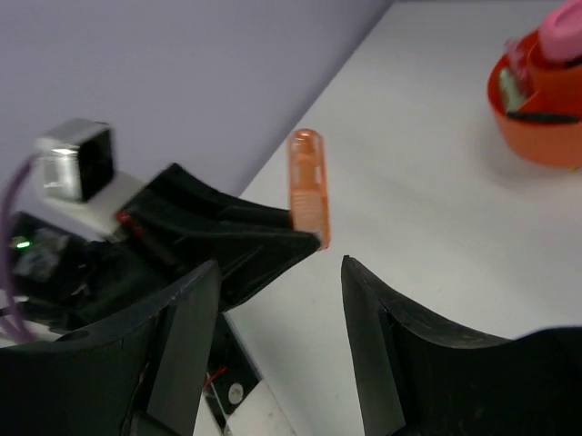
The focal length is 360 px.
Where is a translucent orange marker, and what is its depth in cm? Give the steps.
Pixel: (307, 177)
Edges: (303, 129), (310, 231)
Apparent span = sqrt((310 - 303)^2 + (231 - 129)^2) = 102 px
Physical span ≈ 6.7 cm
Distance from the camera = focal length * physical span / apparent span = 360 * 6.7 / 102 = 23.6 cm
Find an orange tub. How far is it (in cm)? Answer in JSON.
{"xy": [546, 144], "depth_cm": 36.2}
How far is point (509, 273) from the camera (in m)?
0.38
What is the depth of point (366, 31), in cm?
77.1
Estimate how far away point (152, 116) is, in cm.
65.1
